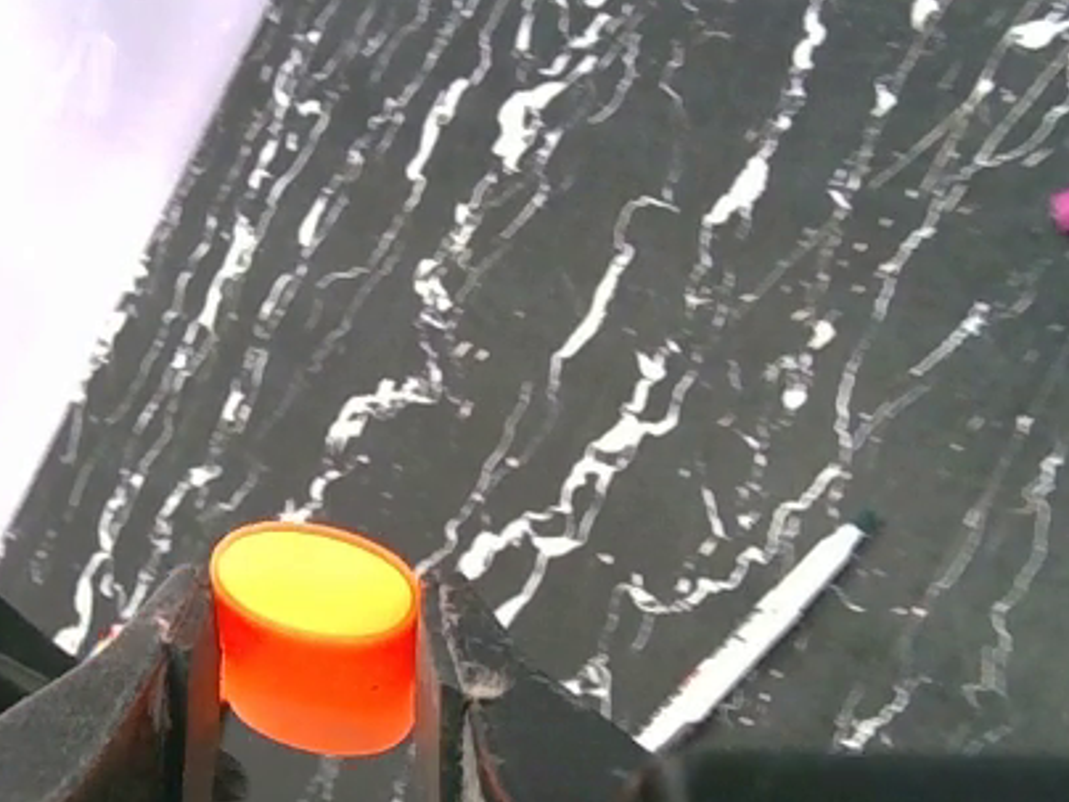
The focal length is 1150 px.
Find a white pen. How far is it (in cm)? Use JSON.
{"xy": [795, 594], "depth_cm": 34.0}
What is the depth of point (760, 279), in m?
0.388
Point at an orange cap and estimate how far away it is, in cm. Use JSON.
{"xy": [310, 591], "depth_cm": 13.4}
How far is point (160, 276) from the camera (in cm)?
67.4
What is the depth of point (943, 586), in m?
0.315
